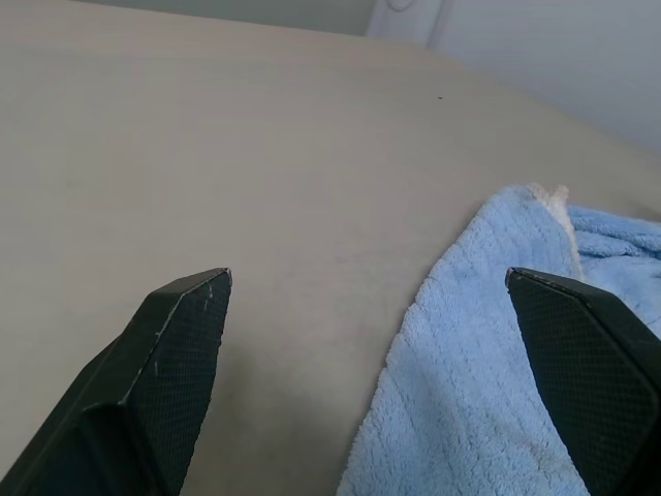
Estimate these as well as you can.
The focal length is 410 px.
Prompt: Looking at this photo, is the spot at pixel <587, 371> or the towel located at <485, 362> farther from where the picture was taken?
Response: The towel located at <485, 362>.

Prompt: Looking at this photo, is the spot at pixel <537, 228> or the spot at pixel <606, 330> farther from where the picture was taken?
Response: The spot at pixel <537, 228>.

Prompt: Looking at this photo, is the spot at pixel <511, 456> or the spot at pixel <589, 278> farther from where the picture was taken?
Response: The spot at pixel <589, 278>.

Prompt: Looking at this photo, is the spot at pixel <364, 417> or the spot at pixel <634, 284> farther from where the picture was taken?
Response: The spot at pixel <634, 284>.

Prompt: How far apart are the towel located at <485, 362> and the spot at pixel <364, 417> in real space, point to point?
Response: 6.1 cm.

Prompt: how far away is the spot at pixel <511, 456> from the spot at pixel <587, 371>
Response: 9.1 cm.

